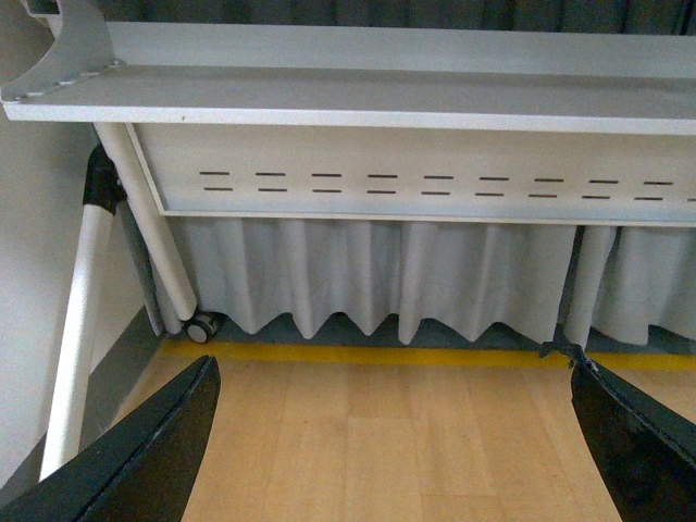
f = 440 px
The surface at (165, 319) vs the surface at (425, 206): how much deeper into the scene is the first?
A. 0.081 m B. 0.123 m C. 0.189 m D. 0.289 m
C. 0.189 m

How far are the surface at (425, 206) and the surface at (191, 429) from each other?
A. 0.317 m B. 0.216 m C. 0.465 m D. 0.681 m
D. 0.681 m

Find the distance between the surface at (592, 202) and the surface at (653, 237).
A. 0.315 m B. 0.604 m C. 0.164 m D. 0.086 m
C. 0.164 m

The surface at (592, 202) is how far from the camera?
A. 1.380 m B. 0.720 m
B. 0.720 m

The surface at (343, 311) — depth?
A. 0.269 m B. 0.511 m C. 0.970 m D. 1.842 m
C. 0.970 m

Report the depth value at the surface at (250, 378).
A. 1.571 m B. 0.828 m C. 2.978 m
B. 0.828 m

Say the depth of the surface at (653, 237).
A. 0.777 m B. 1.554 m C. 3.109 m D. 0.389 m
A. 0.777 m

